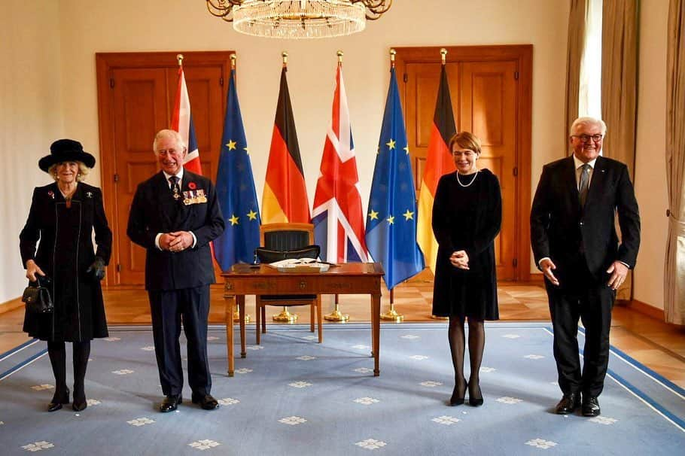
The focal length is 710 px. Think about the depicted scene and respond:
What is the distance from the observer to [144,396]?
4.20 metres

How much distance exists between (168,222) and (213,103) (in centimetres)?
470

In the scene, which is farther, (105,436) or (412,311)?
(412,311)

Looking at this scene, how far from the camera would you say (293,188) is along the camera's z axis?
659 centimetres

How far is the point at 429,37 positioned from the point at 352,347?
4.30m

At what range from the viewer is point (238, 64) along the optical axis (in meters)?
8.27

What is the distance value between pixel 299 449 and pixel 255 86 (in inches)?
224

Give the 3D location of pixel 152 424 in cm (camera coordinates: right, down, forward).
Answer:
(-99, 102, 369)

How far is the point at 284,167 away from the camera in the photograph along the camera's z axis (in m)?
6.58

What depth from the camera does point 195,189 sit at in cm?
387

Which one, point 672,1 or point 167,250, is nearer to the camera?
point 167,250

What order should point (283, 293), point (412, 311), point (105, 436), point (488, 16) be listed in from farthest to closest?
point (488, 16), point (412, 311), point (283, 293), point (105, 436)

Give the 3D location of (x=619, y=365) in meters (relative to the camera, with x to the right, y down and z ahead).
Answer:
(1.84, 0.91, 4.71)

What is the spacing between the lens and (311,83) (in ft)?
27.1

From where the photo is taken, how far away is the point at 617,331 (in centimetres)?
570

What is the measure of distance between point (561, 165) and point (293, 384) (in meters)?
2.07

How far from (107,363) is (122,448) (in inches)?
68.7

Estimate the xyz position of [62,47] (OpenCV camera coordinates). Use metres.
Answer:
(-3.27, -2.11, 8.27)

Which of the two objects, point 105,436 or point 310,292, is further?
point 310,292

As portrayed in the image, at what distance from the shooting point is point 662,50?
19.6 ft

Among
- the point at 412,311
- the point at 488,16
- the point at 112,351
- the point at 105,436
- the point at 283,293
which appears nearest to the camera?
the point at 105,436

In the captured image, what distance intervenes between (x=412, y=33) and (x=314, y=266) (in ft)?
14.7

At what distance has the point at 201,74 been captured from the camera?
324 inches
